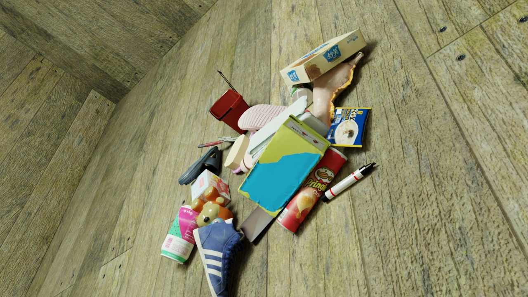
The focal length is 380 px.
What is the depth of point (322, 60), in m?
1.051
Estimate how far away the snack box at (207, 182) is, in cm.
118.8
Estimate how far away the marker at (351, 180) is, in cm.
83.6
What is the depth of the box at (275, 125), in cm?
97.1
